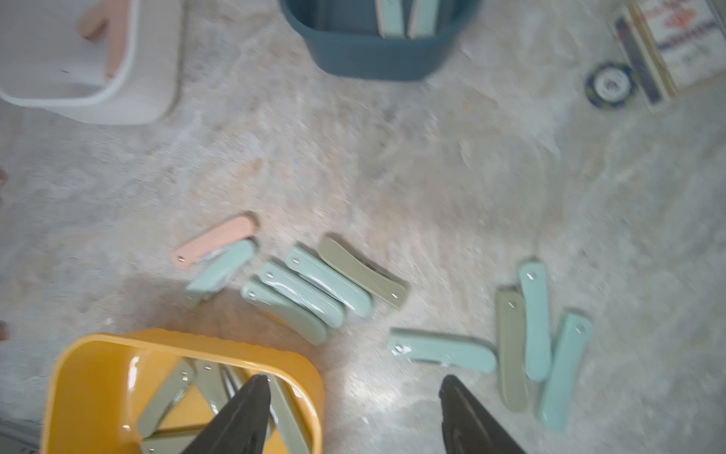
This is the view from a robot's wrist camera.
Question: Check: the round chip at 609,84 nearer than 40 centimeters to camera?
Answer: yep

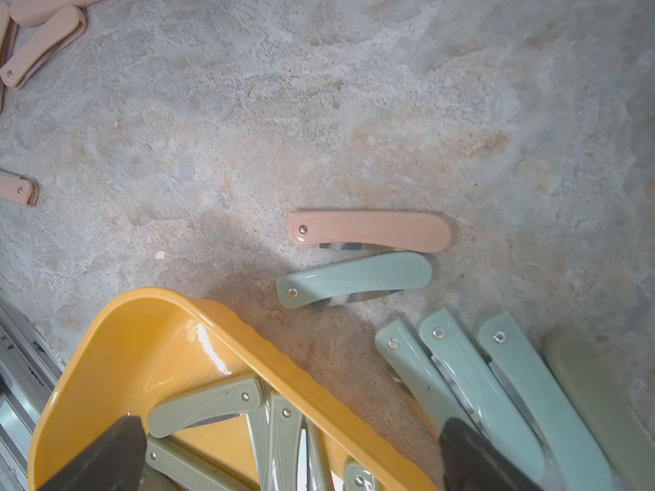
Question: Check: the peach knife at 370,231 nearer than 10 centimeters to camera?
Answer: nope

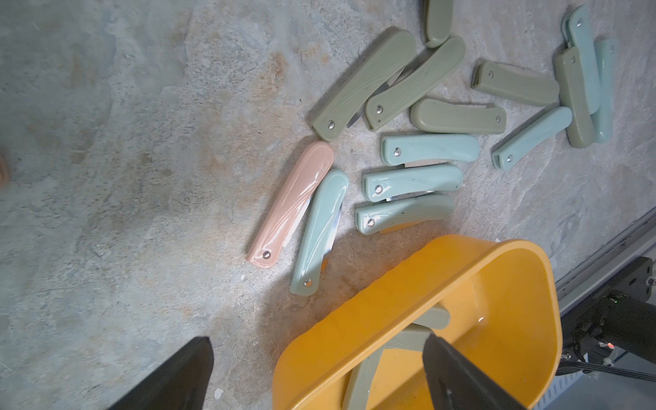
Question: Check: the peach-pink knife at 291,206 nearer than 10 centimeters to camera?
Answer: nope

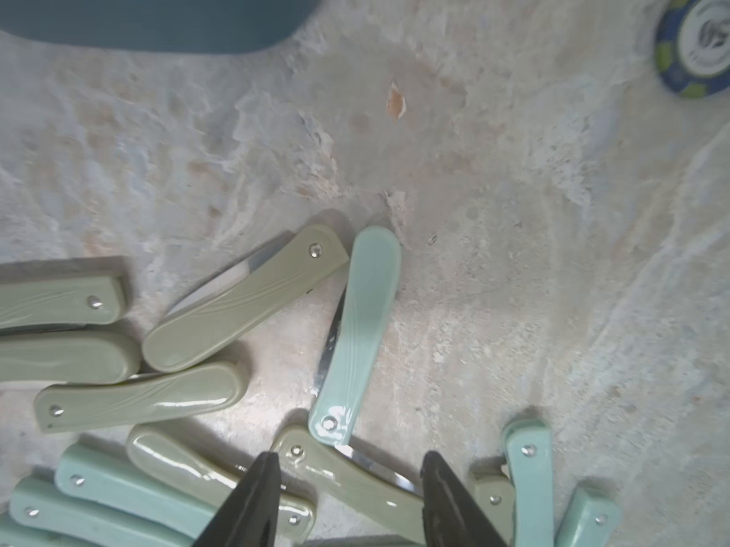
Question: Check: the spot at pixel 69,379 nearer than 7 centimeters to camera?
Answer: nope

